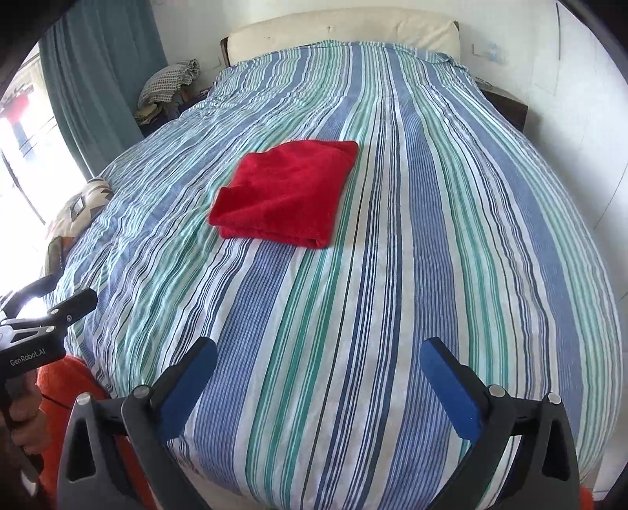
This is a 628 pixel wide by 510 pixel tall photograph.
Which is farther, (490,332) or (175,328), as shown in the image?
(175,328)

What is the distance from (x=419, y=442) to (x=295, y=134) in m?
0.631

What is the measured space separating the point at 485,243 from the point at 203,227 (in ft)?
1.426

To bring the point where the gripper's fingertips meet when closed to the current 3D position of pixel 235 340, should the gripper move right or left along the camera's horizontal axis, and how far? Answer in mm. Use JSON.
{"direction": "left", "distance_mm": 92}

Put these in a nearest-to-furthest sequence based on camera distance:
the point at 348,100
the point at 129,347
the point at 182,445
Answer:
1. the point at 182,445
2. the point at 129,347
3. the point at 348,100

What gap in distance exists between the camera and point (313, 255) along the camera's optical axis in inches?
11.83

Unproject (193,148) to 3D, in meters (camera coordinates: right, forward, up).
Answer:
(-0.393, 0.632, 0.388)

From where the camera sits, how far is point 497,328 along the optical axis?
20.9cm

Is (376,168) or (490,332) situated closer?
(490,332)

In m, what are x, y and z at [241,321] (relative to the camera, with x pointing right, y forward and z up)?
(-0.085, 0.264, -0.059)

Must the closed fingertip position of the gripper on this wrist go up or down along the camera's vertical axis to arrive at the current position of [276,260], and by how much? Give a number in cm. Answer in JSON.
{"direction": "up", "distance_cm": 4.9}

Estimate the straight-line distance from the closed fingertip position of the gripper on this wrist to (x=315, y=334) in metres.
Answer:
0.116

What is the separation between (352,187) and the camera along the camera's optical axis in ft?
1.202

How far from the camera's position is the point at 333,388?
20.9 cm

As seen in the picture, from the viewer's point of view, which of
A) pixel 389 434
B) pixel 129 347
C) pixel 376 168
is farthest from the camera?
pixel 376 168

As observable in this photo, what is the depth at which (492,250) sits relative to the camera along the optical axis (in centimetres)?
26.5

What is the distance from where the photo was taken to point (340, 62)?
96.5 cm

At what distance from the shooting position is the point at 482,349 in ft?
0.661

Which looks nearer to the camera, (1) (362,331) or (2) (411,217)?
(1) (362,331)

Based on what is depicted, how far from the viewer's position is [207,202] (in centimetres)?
42.7

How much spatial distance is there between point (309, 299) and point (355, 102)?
2.421 ft

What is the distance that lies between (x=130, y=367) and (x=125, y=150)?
1.978 meters

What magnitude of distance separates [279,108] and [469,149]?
67.6 centimetres

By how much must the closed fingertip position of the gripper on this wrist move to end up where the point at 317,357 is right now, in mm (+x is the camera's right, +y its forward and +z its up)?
(0, 99, -50)

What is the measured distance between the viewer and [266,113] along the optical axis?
28.54 inches

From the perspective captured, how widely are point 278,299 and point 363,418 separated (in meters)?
0.157

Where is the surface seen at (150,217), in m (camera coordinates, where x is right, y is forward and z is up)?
(-0.364, 0.431, 0.115)
